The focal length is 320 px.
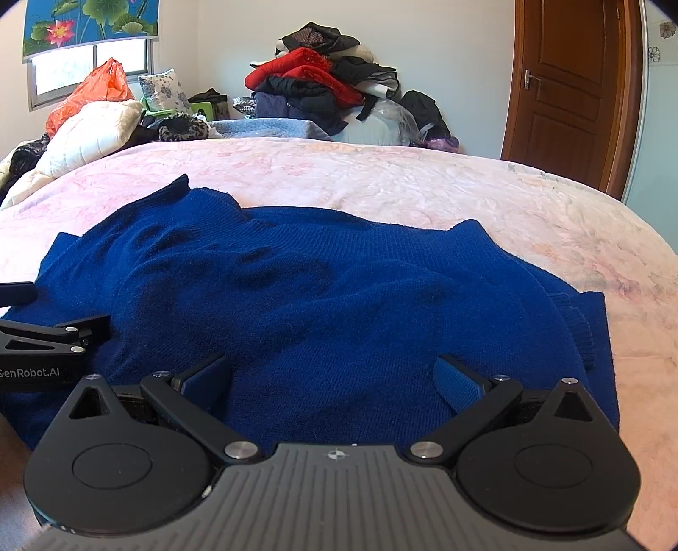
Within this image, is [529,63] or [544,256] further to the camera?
[529,63]

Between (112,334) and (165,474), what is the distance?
5.62 inches

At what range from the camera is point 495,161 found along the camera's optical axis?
20.31 inches

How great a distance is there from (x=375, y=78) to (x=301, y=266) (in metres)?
1.927

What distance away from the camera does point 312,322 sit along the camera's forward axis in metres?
0.160

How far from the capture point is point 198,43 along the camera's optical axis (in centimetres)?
211.1

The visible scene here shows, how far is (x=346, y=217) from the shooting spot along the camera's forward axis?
0.888 feet

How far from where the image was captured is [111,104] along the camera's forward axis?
0.684 meters

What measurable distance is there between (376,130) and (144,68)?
2.032 metres

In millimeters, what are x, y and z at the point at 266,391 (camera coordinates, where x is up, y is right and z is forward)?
(-49, -31, 135)

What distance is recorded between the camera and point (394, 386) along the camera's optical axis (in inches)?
5.36

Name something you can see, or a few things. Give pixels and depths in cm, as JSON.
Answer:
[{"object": "brown wooden door", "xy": [568, 85], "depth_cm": 140.5}]

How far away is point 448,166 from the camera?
47.9 cm

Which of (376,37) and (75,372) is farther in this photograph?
(376,37)

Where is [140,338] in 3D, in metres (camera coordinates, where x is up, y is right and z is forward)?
(-0.028, -0.099, 0.138)

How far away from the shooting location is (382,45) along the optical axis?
176.7 cm

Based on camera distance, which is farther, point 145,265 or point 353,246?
point 353,246

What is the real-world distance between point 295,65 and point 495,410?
1.839 meters
